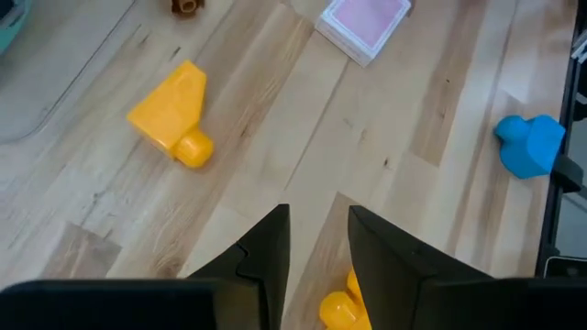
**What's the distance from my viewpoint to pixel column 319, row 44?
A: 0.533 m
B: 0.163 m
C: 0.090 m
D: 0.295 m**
D

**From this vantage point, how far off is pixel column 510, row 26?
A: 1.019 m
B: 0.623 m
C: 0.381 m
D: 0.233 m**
C

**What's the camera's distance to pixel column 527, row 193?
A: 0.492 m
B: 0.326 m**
B

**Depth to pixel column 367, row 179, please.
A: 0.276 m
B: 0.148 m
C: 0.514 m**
A

